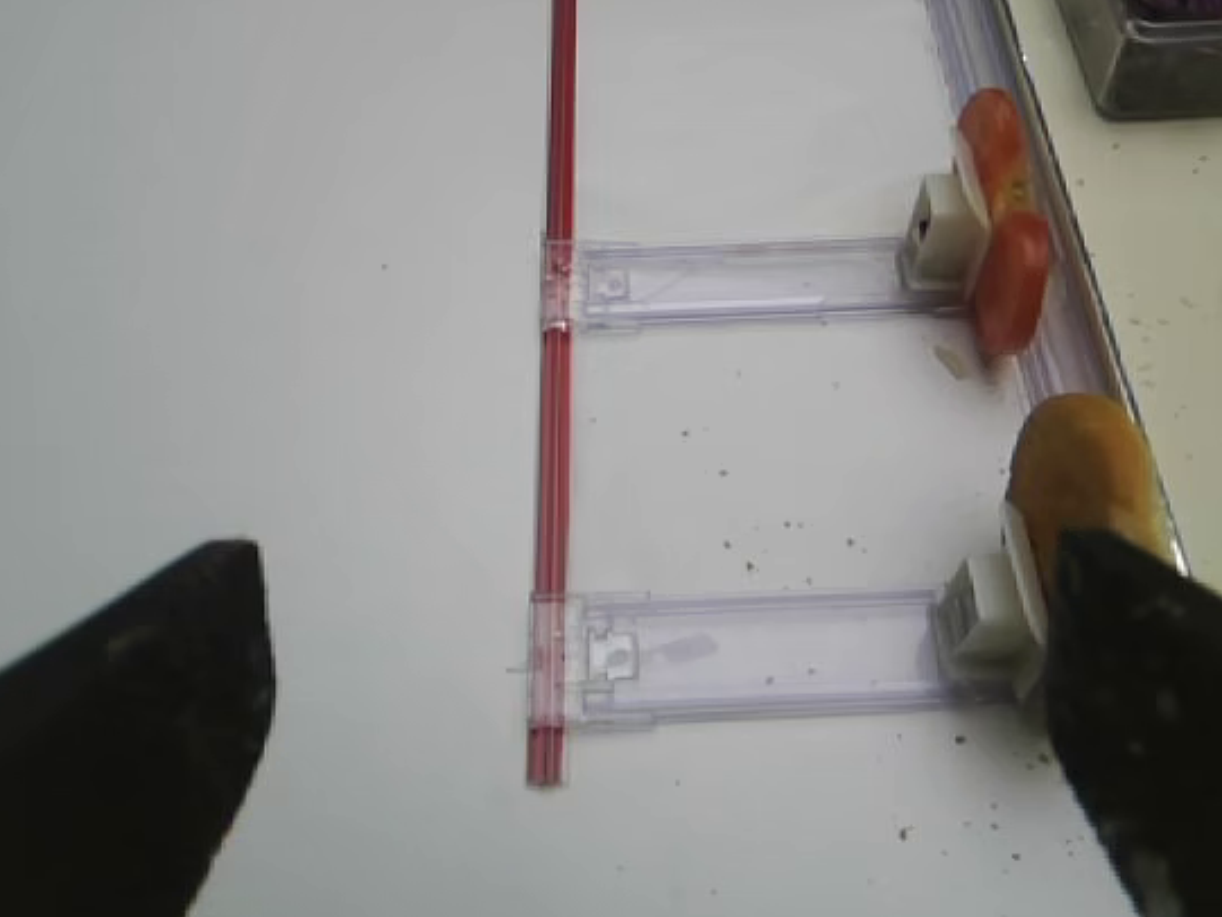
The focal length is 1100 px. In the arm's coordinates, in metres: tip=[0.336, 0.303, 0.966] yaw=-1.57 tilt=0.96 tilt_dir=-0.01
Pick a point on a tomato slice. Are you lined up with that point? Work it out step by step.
Tomato slice: at (1008, 290)
Where the gripper would land if it went straight down: (646, 895)
Error right in the picture: about 0.114 m
Error up in the picture: about 0.163 m
Picture right, in the arm's axes = (cos(yaw), sin(yaw)) = (cos(-1.57), sin(-1.57)) = (0.001, -1.000)
Picture up, in the arm's axes = (-sin(yaw), cos(yaw)) = (1.000, 0.001)
Move = error right * picture right + error up * picture up = 0.114 * (0.001, -1.000) + 0.163 * (1.000, 0.001) = (0.163, -0.114) m
Target = tip + move = (0.336, 0.303) + (0.163, -0.114) = (0.499, 0.189) m
Length of the move = sqrt(0.163^2 + (-0.114)^2) = 0.199 m
Lined up (within 0.02 m)? 0.199 >= 0.02, so no
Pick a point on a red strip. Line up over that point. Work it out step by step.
Red strip: at (552, 520)
Where the gripper would land if it went straight down: (646, 895)
Error right in the picture: about -0.030 m
Error up in the picture: about 0.109 m
Picture right, in the arm's axes = (cos(yaw), sin(yaw)) = (cos(-1.57), sin(-1.57)) = (0.001, -1.000)
Picture up, in the arm's axes = (-sin(yaw), cos(yaw)) = (1.000, 0.001)
Move = error right * picture right + error up * picture up = -0.030 * (0.001, -1.000) + 0.109 * (1.000, 0.001) = (0.109, 0.030) m
Target = tip + move = (0.336, 0.303) + (0.109, 0.030) = (0.445, 0.333) m
Length of the move = sqrt(0.109^2 + 0.030^2) = 0.113 m
Lined up already (within 0.02 m)? 0.113 >= 0.02, so no
